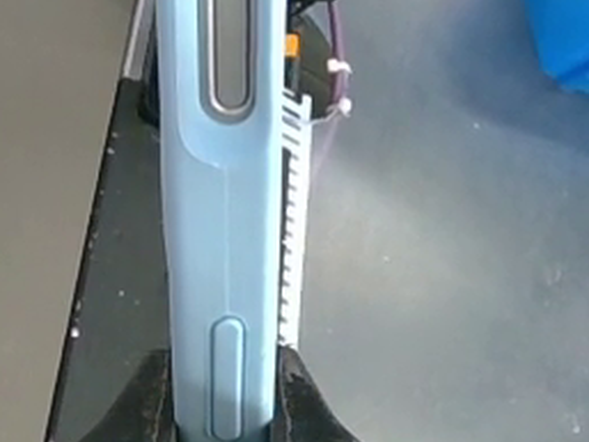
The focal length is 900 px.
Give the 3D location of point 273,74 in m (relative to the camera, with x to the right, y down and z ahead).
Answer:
(-0.002, -0.015, 0.091)

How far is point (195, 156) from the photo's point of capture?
3.67 inches

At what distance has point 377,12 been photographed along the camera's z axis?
66.6 centimetres

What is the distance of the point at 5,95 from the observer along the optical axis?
1.396 ft

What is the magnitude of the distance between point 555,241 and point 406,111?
166 mm

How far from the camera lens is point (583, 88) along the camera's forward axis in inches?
32.44

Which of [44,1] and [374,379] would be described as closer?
[44,1]

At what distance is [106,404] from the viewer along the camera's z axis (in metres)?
0.395

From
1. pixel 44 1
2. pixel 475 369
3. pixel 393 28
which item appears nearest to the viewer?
pixel 44 1

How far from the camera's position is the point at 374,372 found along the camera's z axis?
1.699 ft

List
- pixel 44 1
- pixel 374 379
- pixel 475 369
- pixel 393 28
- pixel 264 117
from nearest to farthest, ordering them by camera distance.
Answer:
1. pixel 264 117
2. pixel 44 1
3. pixel 374 379
4. pixel 475 369
5. pixel 393 28

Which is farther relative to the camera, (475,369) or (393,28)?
(393,28)

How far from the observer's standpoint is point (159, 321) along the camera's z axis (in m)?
0.431

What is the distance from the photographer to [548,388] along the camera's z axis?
0.627 m

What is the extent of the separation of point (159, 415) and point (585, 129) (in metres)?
0.764

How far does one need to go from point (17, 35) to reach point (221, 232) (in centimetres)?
38.3

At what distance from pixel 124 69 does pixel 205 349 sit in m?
0.401

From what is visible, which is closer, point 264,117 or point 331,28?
point 264,117

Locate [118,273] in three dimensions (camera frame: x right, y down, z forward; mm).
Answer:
(-85, 25, 427)

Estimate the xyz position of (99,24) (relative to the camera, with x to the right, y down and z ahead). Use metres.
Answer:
(-0.106, -0.107, 0.484)

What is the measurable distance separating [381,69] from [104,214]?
0.277m

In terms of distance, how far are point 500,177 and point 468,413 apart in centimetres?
20.6

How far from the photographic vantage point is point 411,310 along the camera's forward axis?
56.0cm
